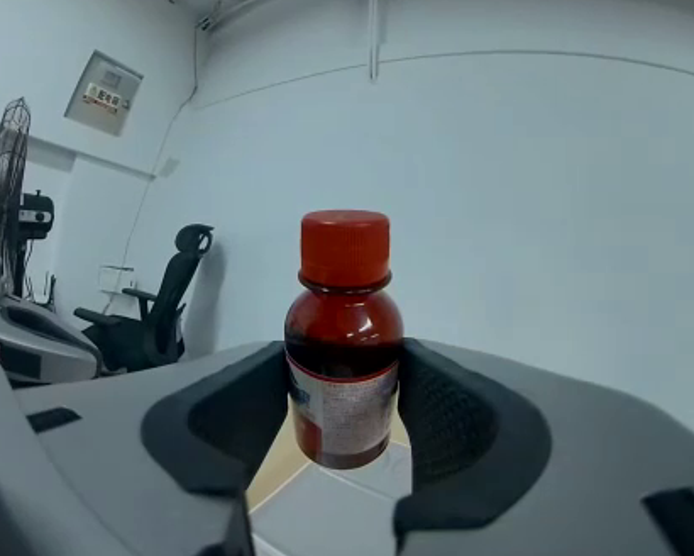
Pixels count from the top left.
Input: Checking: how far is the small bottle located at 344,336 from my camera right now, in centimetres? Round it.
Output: 8 cm.
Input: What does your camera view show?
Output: It shows a small capped bottle held between two dark gripper pads in a room with pale walls.
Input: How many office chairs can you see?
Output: Just one.
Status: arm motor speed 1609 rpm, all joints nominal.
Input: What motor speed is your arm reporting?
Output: 1609 rpm.
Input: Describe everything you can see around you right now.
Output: My gripper is holding a small reddish-brown bottle with a red cap and a printed label. Behind it is a plain pale wall, with a black office chair and part of a fan off to the left. A panel with a sign on it is mounted on the wall at the upper left.
